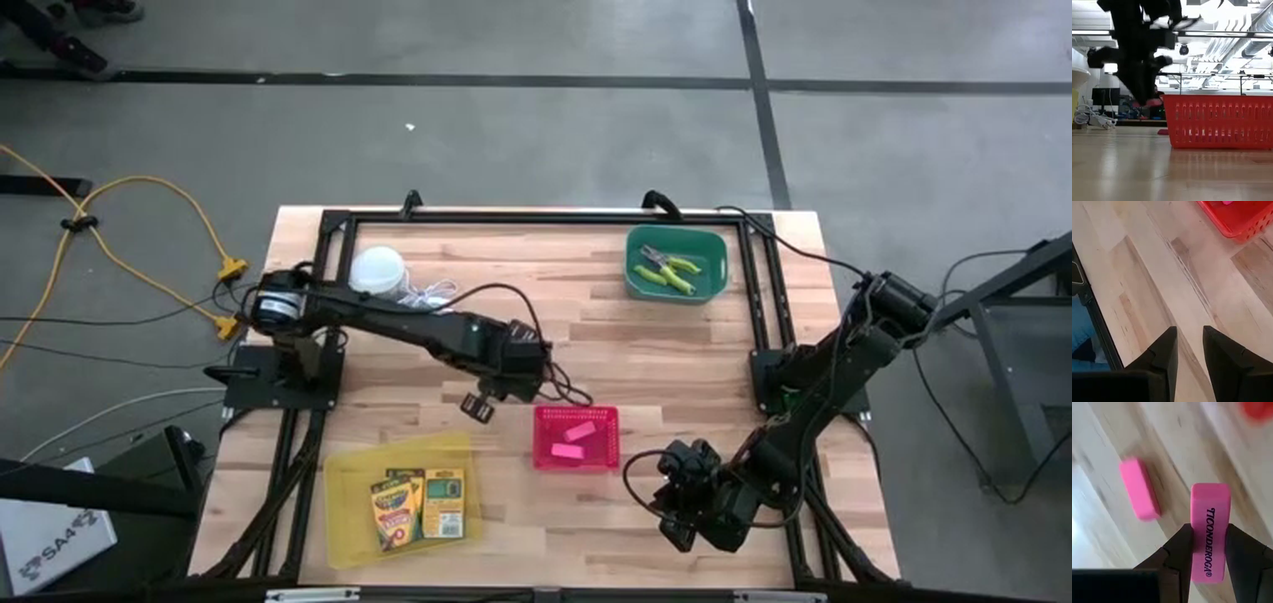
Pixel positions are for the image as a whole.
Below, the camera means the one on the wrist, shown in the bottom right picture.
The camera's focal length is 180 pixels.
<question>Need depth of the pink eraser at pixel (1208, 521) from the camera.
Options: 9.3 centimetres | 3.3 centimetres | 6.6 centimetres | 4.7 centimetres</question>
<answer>9.3 centimetres</answer>
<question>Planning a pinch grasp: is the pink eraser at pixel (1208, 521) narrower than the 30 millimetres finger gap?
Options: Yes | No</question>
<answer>Yes</answer>
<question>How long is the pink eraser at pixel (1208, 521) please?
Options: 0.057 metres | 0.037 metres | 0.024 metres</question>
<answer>0.057 metres</answer>
